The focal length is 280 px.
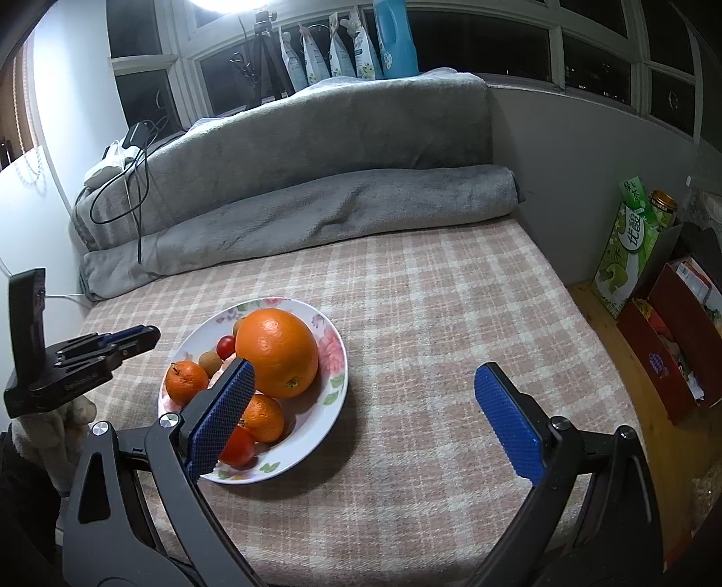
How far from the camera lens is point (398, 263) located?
12.72 inches

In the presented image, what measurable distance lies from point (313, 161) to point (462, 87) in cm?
23.0

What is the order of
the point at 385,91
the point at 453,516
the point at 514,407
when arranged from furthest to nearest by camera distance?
the point at 385,91 > the point at 453,516 > the point at 514,407

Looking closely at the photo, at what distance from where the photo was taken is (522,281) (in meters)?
0.266

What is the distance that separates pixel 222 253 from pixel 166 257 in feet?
0.382

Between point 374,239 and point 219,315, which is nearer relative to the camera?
point 219,315

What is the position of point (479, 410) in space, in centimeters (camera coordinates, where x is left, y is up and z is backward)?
(-8.7, -9.3, -17.9)

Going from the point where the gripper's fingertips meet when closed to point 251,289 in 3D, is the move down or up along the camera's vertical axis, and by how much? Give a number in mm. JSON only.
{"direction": "up", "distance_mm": 31}

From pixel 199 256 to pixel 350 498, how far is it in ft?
1.252

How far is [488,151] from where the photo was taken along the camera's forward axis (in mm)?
340

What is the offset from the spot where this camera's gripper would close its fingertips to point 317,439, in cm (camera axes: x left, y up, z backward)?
(3.0, -6.1, -2.5)

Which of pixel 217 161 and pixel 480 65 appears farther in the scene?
pixel 480 65

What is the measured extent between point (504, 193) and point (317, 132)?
0.260m

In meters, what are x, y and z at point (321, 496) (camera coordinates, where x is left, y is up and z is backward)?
(0.028, -0.146, -0.150)

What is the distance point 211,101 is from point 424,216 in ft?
3.685

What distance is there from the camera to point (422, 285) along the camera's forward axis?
29.0 cm

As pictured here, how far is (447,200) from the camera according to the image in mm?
337

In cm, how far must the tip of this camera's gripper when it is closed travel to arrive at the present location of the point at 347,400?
9.5

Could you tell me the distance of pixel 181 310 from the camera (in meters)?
0.325

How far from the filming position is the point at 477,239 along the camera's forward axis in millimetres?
331

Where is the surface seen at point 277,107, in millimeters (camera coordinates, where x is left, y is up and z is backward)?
(112, 233, -299)

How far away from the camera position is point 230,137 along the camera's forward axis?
1.036 ft

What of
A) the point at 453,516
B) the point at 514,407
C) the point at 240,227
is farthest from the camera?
the point at 240,227

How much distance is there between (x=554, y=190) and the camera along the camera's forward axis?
0.380 m

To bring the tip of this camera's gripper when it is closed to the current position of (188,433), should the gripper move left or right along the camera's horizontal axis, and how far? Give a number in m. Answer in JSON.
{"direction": "left", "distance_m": 0.053}

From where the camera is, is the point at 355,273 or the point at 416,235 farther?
the point at 416,235

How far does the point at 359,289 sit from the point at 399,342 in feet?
0.275
